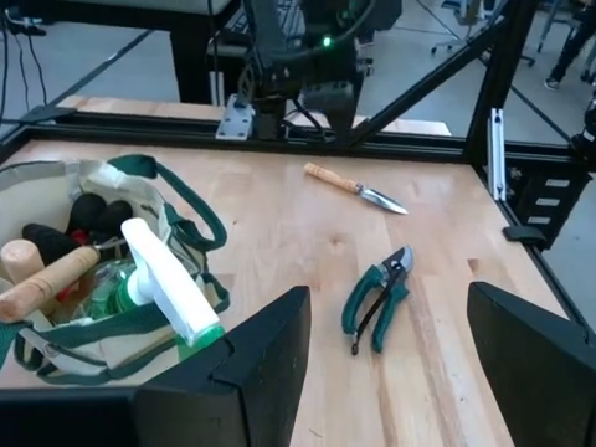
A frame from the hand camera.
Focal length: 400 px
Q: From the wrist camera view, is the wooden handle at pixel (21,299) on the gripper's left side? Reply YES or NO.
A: YES
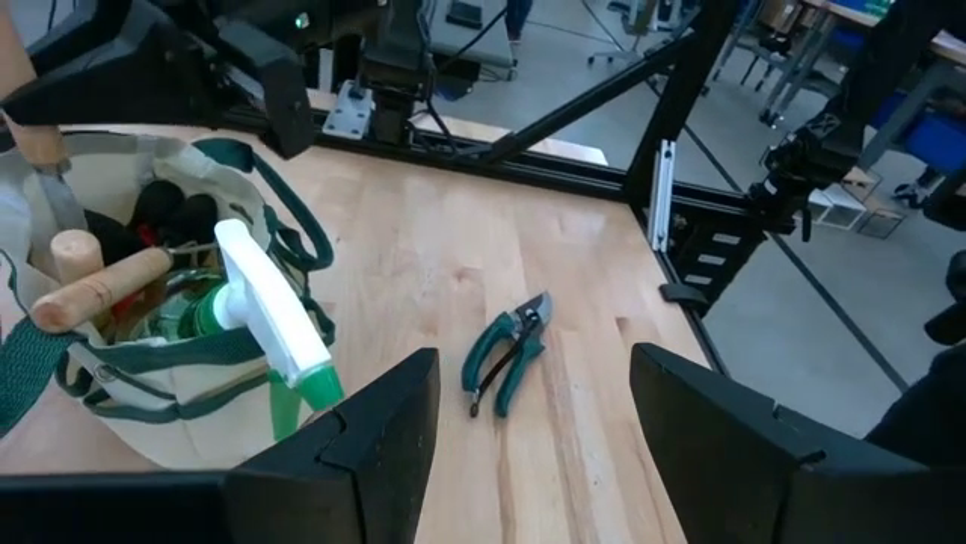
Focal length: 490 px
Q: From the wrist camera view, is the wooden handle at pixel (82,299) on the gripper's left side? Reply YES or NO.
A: YES
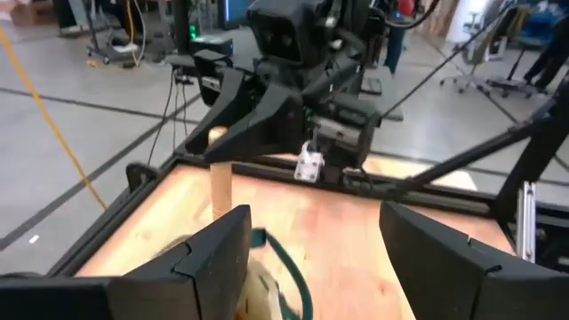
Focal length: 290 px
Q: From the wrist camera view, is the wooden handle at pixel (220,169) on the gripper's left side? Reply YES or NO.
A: YES
